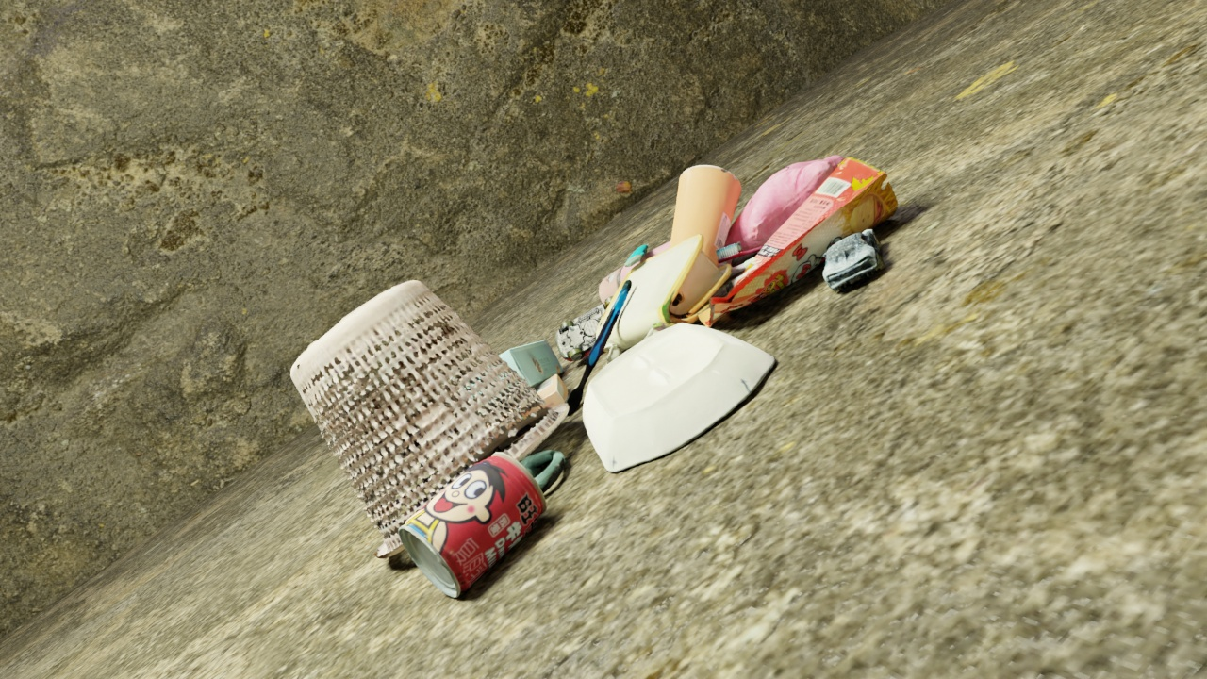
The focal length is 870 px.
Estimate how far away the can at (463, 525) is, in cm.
64.1
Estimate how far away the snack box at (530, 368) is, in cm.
106.0
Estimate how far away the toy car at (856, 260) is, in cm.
75.9
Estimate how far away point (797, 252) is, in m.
0.802
